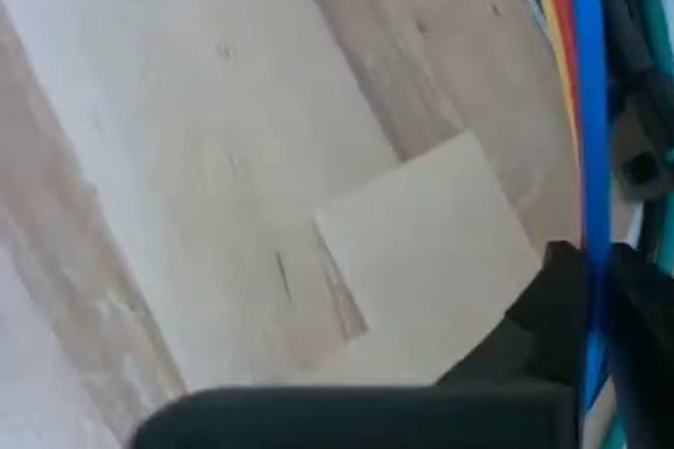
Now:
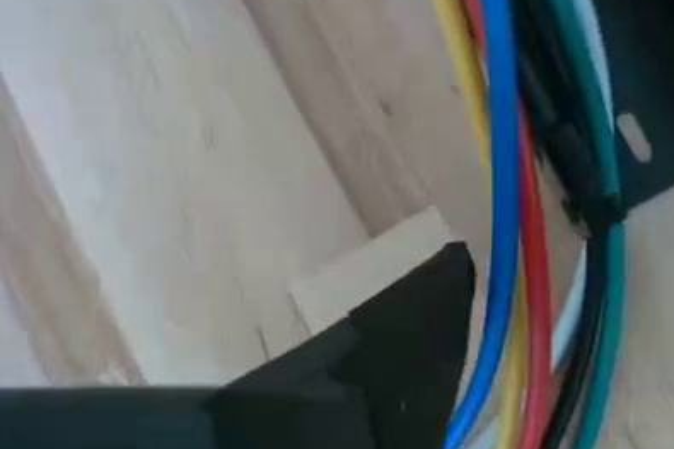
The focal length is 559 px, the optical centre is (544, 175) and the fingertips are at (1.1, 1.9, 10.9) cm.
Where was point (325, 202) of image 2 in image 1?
[352, 122]
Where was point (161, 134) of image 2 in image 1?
[172, 46]
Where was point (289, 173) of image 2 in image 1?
[313, 91]
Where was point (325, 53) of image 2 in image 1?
out of view
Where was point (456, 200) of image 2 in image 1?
[498, 129]
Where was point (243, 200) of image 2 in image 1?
[262, 118]
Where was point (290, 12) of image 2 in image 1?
out of view
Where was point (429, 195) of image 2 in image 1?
[464, 118]
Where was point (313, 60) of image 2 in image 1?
out of view
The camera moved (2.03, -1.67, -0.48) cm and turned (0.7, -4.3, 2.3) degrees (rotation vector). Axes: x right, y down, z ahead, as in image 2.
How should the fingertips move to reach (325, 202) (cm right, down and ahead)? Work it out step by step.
Match in image 1: (352, 122)
Lens distortion: small
Without the rotation = (352, 122) rotated by (-0.7, 4.3, -2.3) degrees = (396, 137)
Parallax in x = 396 − 325 = 71 px
Pixels from centre = 396 − 544 = -148 px
Depth = (focal length × move right − pixels from centre × move ahead) ÷ parallax = (559 × 2.03 − (-148) × (-0.48)) ÷ 71 = (1134.77 − 71.04) ÷ 71 = 1063.73 ÷ 71 = 15.0 cm
Right of the camera = (x − centre x) × depth ÷ focal length = (325 − 544) × 15.0 ÷ 559 = -5.9 cm
Down from the camera = (y − centre y) × depth ÷ focal length = (202 − 175) × 15.0 ÷ 559 = 0.7 cm
Offset = (right, down, depth) − fingertips = (-5.9, 0.7, 15.0) − (1.1, 1.9, 10.9) = (-7.0, -1.2, 4.1) cm
Is that point where the fingertips would close? no
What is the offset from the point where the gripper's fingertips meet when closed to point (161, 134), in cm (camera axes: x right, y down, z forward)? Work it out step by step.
Match in image 1: (172, 46)
Lens distortion: small
Without the rotation = (172, 46) rotated by (-0.7, 4.3, -2.3) degrees = (226, 72)
Parallax in x = 226 − 161 = 65 px
Pixels from centre = 226 − 544 = -318 px
Depth = (focal length × move right − pixels from centre × move ahead) ÷ parallax = (559 × 2.03 − (-318) × (-0.48)) ÷ 65 = (1134.77 − 152.64) ÷ 65 = 982.13 ÷ 65 = 15.1 cm
Right of the camera = (x − centre x) × depth ÷ focal length = (161 − 544) × 15.1 ÷ 559 = -10.3 cm
Down from the camera = (y − centre y) × depth ÷ focal length = (134 − 175) × 15.1 ÷ 559 = -1.1 cm
Offset = (right, down, depth) − fingertips = (-10.3, -1.1, 15.1) − (1.1, 1.9, 10.9) = (-11.4, -3.0, 4.2) cm
Is that point where the fingertips would close? no
